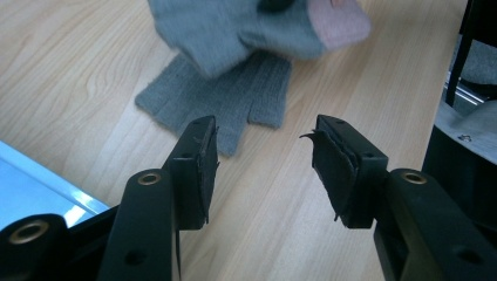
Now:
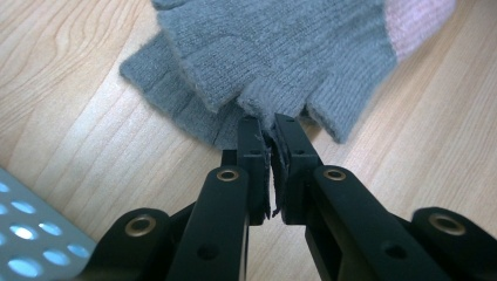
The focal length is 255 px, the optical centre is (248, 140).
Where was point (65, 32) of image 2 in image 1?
[92, 81]
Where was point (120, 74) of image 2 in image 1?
[135, 104]
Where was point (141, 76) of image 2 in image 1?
[150, 104]
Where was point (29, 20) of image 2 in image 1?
[67, 76]
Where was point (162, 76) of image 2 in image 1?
[165, 104]
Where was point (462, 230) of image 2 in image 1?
on the gripper
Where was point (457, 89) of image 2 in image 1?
[373, 93]
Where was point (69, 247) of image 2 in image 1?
hidden
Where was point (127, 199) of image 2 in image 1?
hidden
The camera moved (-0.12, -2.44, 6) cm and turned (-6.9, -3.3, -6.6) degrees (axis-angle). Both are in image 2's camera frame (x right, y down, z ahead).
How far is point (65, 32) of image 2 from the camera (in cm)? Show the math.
Same point in image 1: (92, 81)
Lens distortion: small
Corrected for the turn = (92, 81) rotated by (6.9, 3.3, 6.6) degrees = (115, 33)
Shift in x = 115 − 65 = 50 px
Pixels from centre = 115 − 248 = -133 px
Depth = (focal length × move right − pixels from centre × move ahead) ÷ shift = (255 × (-0.12) − (-133) × 6) ÷ 50 = (-30.6 − (-798)) ÷ 50 = 767.4 ÷ 50 = 15.3 cm
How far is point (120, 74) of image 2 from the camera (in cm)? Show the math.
Same point in image 1: (135, 104)
Lens distortion: small
Corrected for the turn = (135, 104) rotated by (6.9, 3.3, 6.6) degrees = (156, 61)
Shift in x = 156 − 120 = 36 px
Pixels from centre = 156 − 248 = -92 px
Depth = (focal length × move right − pixels from centre × move ahead) ÷ shift = (255 × (-0.12) − (-92) × 6) ÷ 36 = (-30.6 − (-552)) ÷ 36 = 521.4 ÷ 36 = 14.5 cm
